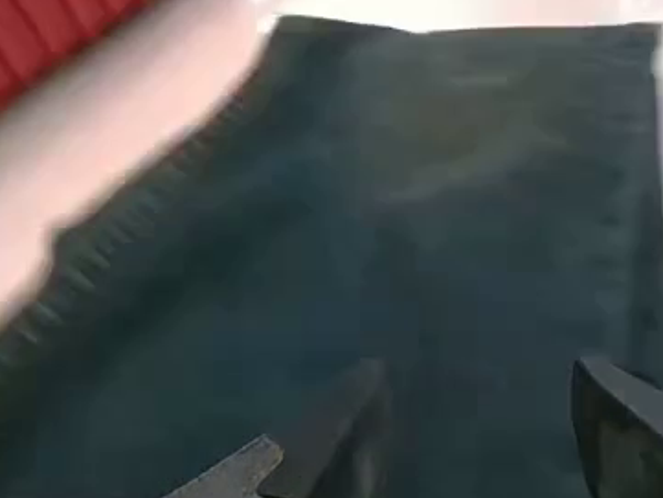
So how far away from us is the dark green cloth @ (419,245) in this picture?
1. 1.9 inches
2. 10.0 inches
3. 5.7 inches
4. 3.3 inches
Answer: 2
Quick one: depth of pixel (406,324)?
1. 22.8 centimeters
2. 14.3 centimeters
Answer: 1
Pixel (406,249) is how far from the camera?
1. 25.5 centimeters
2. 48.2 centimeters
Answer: 1
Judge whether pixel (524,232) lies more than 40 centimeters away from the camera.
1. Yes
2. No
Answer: 2
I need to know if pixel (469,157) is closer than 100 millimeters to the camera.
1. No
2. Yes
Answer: 1
